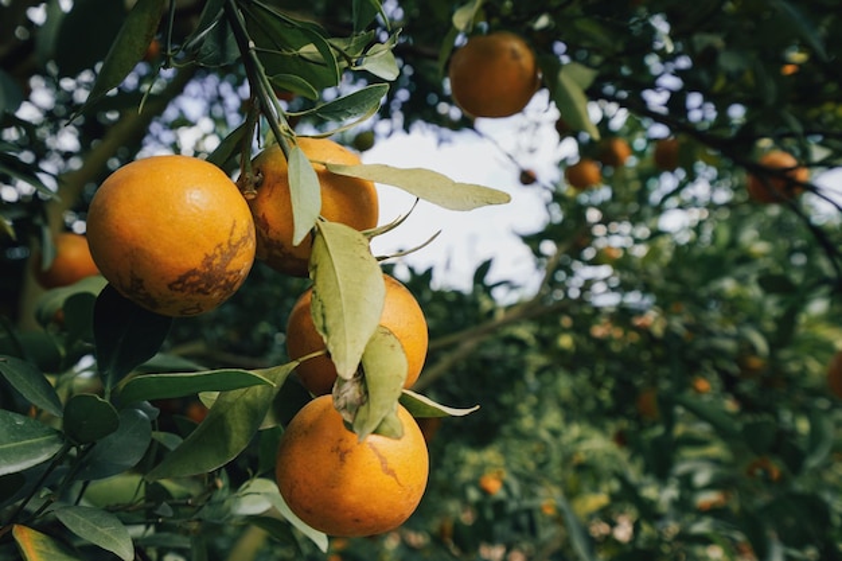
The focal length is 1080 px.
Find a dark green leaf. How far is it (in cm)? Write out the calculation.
Location: (187, 384)
Edges: (120, 390), (268, 380)
Span in pixels = √((268 − 120)² + (390 − 380)²) = 148 px
True span ≈ 6.1 cm
Depth = focal length × true span / span in pixels = 1080 × 6.1 / 148 = 44.5 cm
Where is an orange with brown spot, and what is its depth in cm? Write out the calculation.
Location: (350, 472)
Edges: (277, 454), (423, 491)
Span in pixels = √((423 − 277)² + (491 − 454)²) = 151 px
True span ≈ 6.6 cm
Depth = focal length × true span / span in pixels = 1080 × 6.6 / 151 = 47.2 cm
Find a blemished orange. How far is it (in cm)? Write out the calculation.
Location: (171, 234)
Edges: (97, 190), (245, 277)
Span in pixels = √((245 − 97)² + (277 − 190)²) = 172 px
True span ≈ 7.3 cm
Depth = focal length × true span / span in pixels = 1080 × 7.3 / 172 = 45.8 cm
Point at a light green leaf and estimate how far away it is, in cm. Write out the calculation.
Location: (427, 186)
Edges: (326, 164), (507, 202)
Span in pixels = √((507 − 326)² + (202 − 164)²) = 185 px
True span ≈ 8.1 cm
Depth = focal length × true span / span in pixels = 1080 × 8.1 / 185 = 47.3 cm
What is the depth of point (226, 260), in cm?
46.2
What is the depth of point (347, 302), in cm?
42.4
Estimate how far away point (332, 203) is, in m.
0.487
